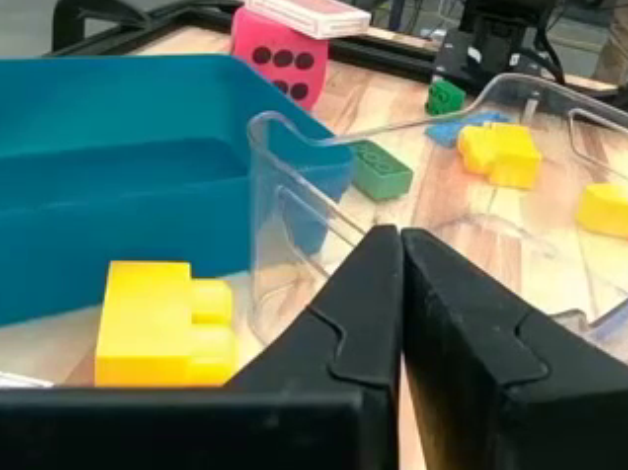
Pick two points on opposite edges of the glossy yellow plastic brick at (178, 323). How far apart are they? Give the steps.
Actual size ≈ 5.4 cm
Edges: (101, 323), (230, 323)
Size in the image = 230 - 101 = 129 px
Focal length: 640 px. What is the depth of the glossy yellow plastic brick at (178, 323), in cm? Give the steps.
Distance from the camera = focal length · actual size / size in the image = 640 · 5.4 / 129 = 26.8 cm
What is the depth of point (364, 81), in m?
0.702
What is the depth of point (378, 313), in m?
0.073
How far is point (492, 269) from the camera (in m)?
0.417
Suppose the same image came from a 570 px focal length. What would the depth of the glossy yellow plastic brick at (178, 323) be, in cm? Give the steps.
Distance from the camera = focal length · actual size / size in the image = 570 · 5.4 / 129 = 23.9 cm
